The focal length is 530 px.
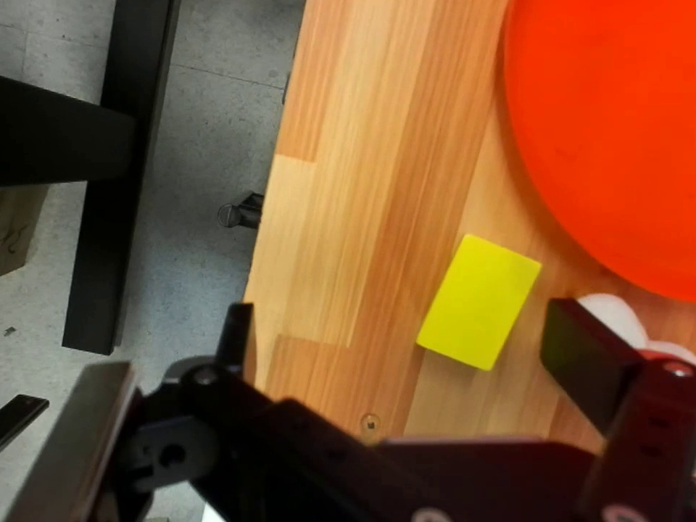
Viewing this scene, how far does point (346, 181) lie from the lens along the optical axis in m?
0.206

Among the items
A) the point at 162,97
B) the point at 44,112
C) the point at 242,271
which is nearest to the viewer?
the point at 44,112

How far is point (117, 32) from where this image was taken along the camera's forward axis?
0.670 m

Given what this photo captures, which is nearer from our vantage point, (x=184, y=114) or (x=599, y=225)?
(x=599, y=225)

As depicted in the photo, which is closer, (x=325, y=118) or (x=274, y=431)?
(x=274, y=431)

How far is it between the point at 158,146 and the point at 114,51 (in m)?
0.134

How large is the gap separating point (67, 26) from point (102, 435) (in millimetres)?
775

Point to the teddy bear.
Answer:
[618, 317]

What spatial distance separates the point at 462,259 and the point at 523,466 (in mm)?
96

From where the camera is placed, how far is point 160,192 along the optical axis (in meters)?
0.751

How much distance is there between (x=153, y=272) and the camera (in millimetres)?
770

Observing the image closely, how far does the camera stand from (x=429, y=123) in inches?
8.11

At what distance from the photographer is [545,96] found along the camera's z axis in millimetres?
204

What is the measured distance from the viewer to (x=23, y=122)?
37.7cm

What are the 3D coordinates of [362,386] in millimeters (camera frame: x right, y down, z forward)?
(6, 52, 221)

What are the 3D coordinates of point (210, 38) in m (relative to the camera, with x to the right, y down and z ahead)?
(-0.190, -0.307, 0.722)

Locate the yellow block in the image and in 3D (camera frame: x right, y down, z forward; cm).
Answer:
(480,302), at (4.3, 1.4, 17.9)

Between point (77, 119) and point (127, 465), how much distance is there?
466 millimetres

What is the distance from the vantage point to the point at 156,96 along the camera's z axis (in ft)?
2.259
